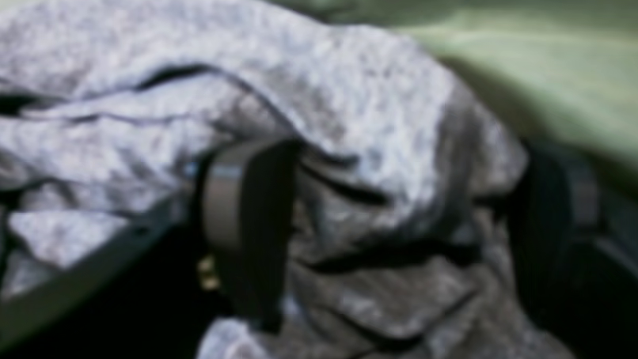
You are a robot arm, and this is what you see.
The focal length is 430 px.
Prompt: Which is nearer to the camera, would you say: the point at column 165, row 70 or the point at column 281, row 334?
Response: The point at column 281, row 334

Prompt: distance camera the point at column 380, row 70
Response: 0.096 m

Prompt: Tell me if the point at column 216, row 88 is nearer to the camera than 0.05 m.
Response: Nope

